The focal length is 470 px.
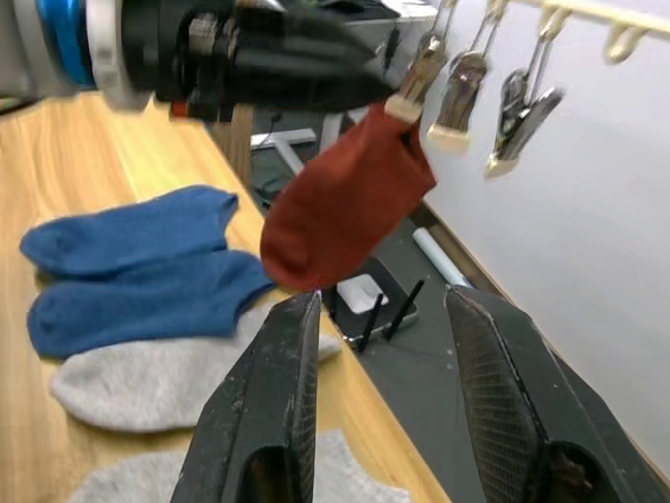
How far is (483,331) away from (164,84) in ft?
0.571

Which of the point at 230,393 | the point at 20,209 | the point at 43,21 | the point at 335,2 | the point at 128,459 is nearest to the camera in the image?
the point at 230,393

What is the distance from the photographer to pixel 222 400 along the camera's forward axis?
0.227 ft

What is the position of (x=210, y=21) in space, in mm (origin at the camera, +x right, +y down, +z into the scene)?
(-51, -93, 188)

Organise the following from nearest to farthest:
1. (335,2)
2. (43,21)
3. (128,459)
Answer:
(43,21) < (128,459) < (335,2)

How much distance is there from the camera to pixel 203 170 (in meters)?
0.515

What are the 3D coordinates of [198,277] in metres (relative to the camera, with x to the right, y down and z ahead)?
(-0.115, 0.021, 0.393)

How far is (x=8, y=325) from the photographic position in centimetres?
34.2

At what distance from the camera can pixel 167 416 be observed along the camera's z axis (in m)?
0.299

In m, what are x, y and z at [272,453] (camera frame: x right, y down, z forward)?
(-0.008, 0.027, 0.061)

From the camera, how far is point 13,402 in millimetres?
302

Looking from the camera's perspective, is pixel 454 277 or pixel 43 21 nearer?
pixel 43 21

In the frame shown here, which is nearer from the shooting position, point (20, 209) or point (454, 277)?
point (20, 209)

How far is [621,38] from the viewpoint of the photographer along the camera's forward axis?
0.194 metres

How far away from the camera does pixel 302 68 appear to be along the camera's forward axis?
19.8 centimetres

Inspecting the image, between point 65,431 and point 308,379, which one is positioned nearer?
point 308,379

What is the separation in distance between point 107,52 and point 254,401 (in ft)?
0.570

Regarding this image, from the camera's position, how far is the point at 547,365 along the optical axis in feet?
0.221

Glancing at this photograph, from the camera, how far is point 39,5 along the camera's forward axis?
0.588 feet

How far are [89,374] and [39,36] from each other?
22.1 cm

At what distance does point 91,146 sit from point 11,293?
0.213 meters

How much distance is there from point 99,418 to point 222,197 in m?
0.237

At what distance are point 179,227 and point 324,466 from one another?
0.250 meters
